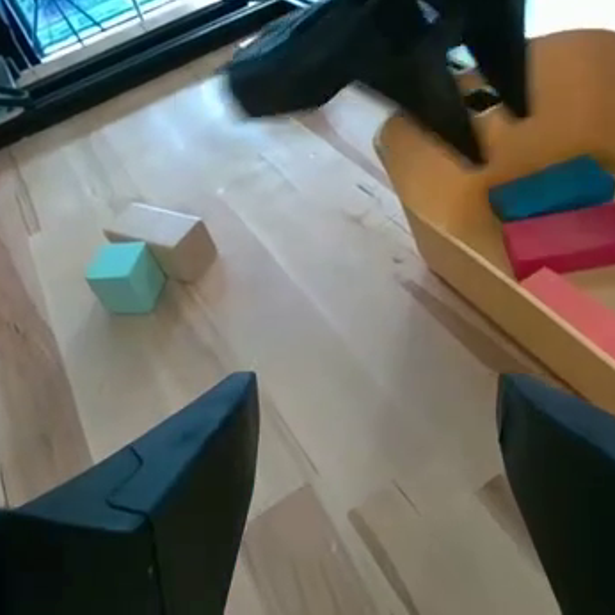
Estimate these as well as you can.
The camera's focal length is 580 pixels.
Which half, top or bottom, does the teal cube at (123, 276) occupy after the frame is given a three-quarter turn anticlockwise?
Top.
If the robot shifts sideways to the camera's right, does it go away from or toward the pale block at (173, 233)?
Away from.
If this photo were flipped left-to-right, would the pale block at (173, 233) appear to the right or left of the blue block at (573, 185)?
Right.
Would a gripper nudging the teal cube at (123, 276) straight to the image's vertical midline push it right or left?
Right.
